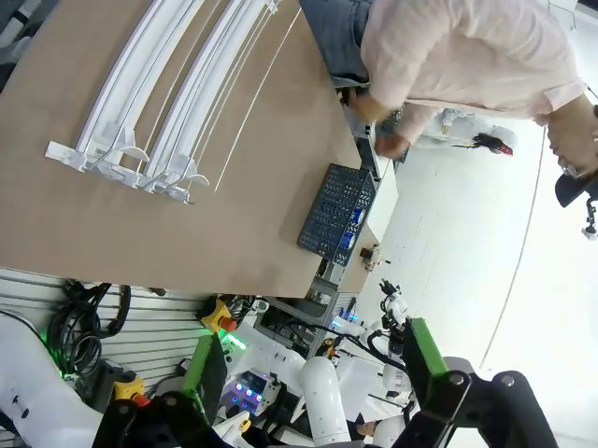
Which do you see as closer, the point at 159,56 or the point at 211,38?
the point at 159,56

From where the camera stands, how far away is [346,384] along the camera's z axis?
2.762 m

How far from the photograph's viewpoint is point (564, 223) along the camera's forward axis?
3.594 meters

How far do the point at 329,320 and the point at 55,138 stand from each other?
2559 mm

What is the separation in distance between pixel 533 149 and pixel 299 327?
161.07 inches

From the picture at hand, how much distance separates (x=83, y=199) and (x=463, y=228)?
4.480m

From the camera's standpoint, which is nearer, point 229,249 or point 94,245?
point 94,245

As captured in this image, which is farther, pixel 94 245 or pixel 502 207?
pixel 502 207

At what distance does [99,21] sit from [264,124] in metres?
0.397

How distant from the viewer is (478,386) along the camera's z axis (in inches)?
4.85

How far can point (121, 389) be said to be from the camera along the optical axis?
2.077 ft

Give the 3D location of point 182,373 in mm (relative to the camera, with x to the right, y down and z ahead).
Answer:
(-353, 435, 917)

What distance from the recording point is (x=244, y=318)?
3.798 feet

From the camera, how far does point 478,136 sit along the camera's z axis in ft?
10.110

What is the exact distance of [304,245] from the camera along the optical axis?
3.275ft

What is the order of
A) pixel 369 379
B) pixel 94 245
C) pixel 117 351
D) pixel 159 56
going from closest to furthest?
pixel 159 56 < pixel 94 245 < pixel 117 351 < pixel 369 379

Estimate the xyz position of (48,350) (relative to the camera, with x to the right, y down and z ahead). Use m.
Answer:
(-0.435, 0.209, 0.444)

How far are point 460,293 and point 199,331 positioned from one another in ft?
12.472

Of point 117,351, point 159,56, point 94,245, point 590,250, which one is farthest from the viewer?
point 590,250

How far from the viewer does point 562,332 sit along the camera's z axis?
324.4 cm

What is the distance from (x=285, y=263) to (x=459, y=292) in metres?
3.647

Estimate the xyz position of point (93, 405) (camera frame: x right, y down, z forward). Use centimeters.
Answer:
(-43.7, 37.4, 55.7)

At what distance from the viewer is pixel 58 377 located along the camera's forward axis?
0.371 meters
